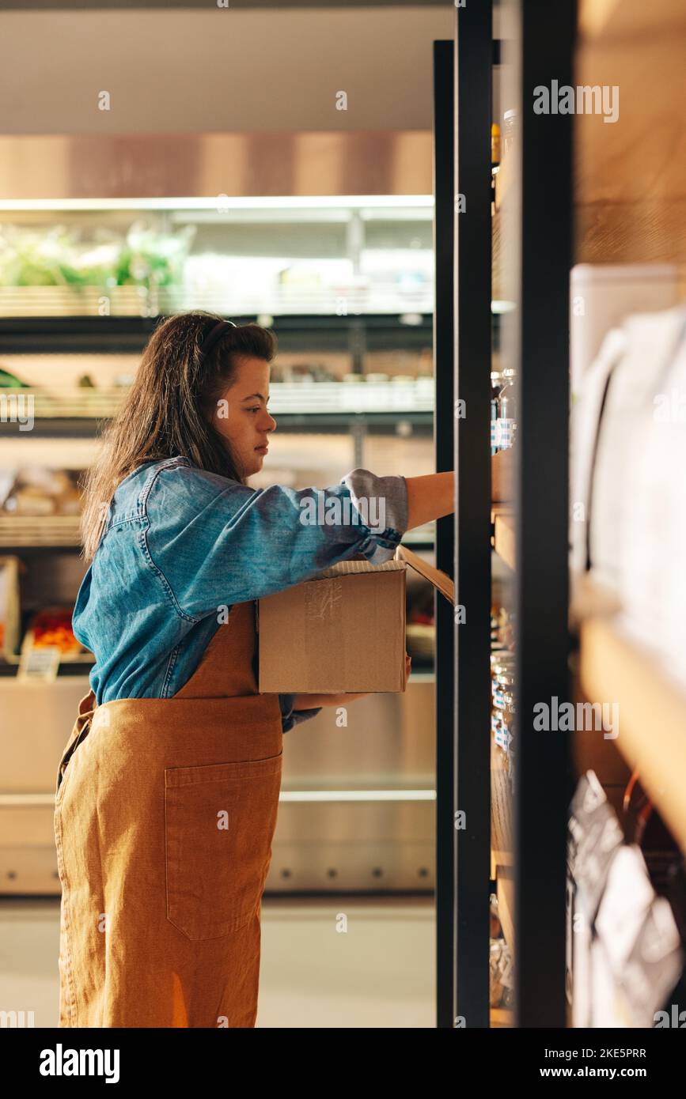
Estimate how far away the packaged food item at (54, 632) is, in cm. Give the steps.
Edge pixels: (34, 616), (80, 653)
Actual size ≈ 22.8 cm
Size in pixels = √((80 - 34)² + (653 - 616)²) = 59 px
Focal length ≈ 910 px
Depth = focal length × actual size / size in pixels = 910 × 22.8 / 59 = 351.7 cm
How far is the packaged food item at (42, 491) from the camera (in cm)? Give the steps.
Edge pixels: (0, 491), (83, 491)
Actual size ≈ 32.6 cm
Size in pixels = 83 - 0 = 83 px
Depth = focal length × actual size / size in pixels = 910 × 32.6 / 83 = 357.4 cm
